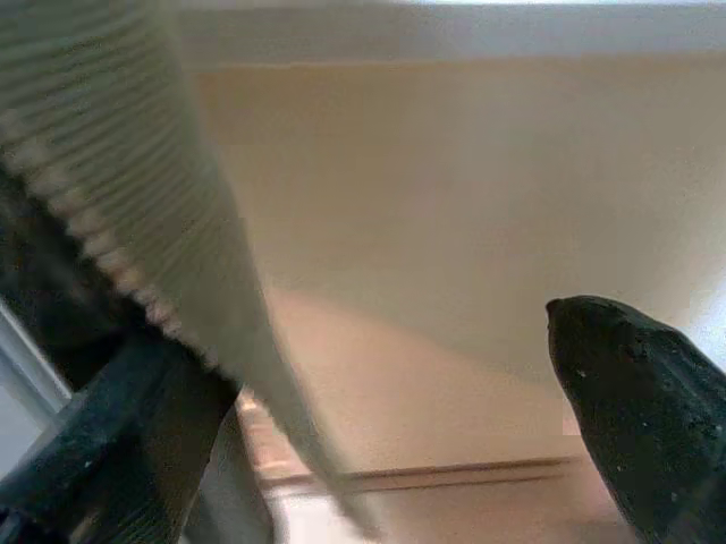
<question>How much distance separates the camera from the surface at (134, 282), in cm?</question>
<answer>Close to 6.7cm.</answer>
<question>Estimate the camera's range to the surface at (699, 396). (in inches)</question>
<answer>Depth: 2.4in.</answer>
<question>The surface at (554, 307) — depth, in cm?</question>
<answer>The depth is 9.9cm.</answer>
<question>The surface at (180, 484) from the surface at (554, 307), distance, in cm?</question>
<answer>My estimate is 7.8cm.</answer>
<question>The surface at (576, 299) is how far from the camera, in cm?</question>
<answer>Estimated at 9.2cm.</answer>
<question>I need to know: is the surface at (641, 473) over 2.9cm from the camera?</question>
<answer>yep</answer>
